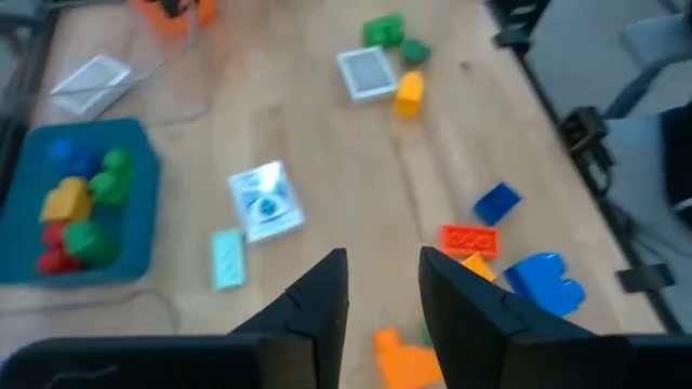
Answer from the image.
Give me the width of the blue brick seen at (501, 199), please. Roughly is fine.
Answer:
3 centimeters.
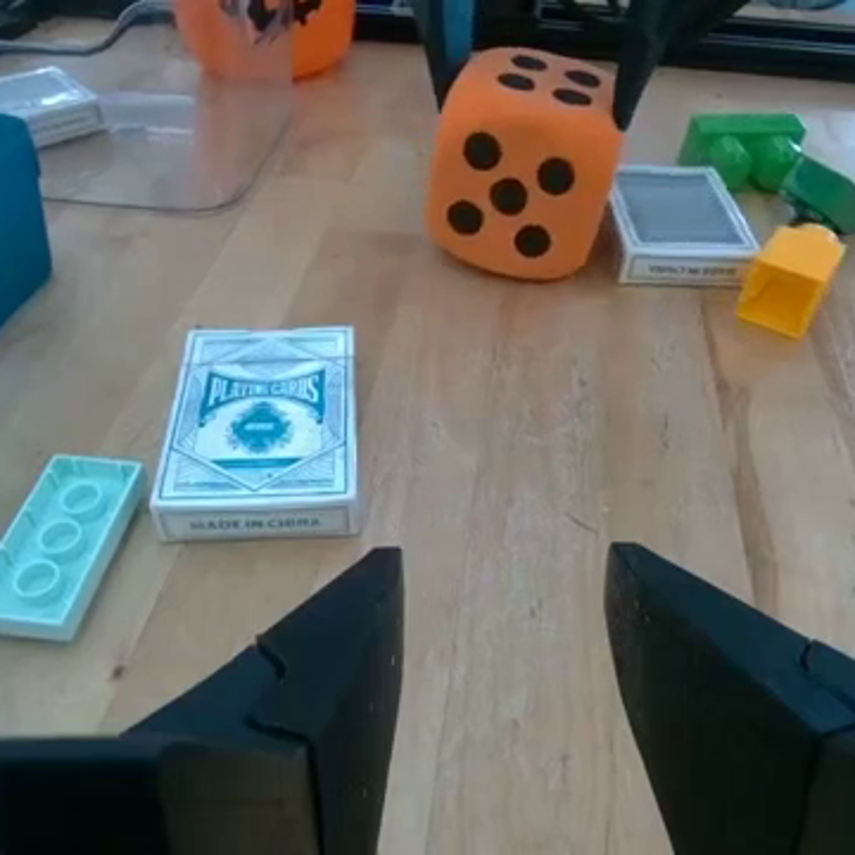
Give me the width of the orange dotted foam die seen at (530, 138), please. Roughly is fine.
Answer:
8 centimeters.
